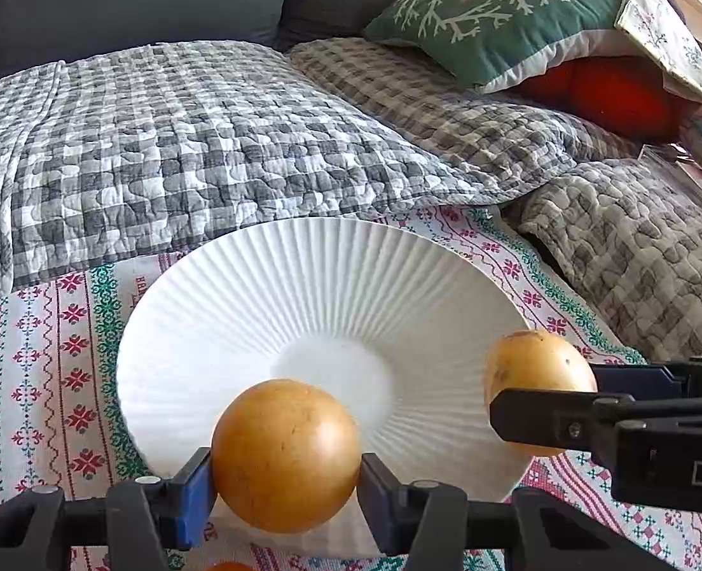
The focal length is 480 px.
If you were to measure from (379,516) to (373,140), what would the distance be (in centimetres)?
33.5

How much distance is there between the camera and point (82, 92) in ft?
1.581

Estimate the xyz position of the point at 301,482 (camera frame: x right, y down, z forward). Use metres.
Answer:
(-0.013, 0.053, 0.120)

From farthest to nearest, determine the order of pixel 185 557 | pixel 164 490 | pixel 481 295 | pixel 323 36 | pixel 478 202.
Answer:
pixel 323 36, pixel 478 202, pixel 481 295, pixel 185 557, pixel 164 490

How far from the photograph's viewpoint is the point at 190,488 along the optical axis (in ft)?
0.334

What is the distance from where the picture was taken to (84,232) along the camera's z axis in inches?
11.40

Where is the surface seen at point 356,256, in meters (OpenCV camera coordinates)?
(0.003, -0.018, 0.296)

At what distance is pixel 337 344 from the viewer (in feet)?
0.889

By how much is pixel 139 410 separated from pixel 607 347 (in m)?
0.300

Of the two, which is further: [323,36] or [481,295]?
[323,36]

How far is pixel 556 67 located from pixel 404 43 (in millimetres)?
228

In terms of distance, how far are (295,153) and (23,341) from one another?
23.7 centimetres

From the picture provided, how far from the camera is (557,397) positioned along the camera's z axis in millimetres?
135

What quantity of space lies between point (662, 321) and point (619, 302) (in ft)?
0.136

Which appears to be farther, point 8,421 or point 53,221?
point 53,221

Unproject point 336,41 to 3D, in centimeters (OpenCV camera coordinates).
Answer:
(-1.2, -41.1, 72.2)

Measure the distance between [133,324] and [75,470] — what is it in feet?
0.262

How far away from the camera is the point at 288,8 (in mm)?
723

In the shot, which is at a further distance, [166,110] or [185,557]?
[166,110]

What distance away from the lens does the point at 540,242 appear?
0.385 m

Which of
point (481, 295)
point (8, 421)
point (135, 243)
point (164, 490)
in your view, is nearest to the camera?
point (164, 490)

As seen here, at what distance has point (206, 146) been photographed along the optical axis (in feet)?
1.124

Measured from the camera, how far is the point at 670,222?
33.9 cm
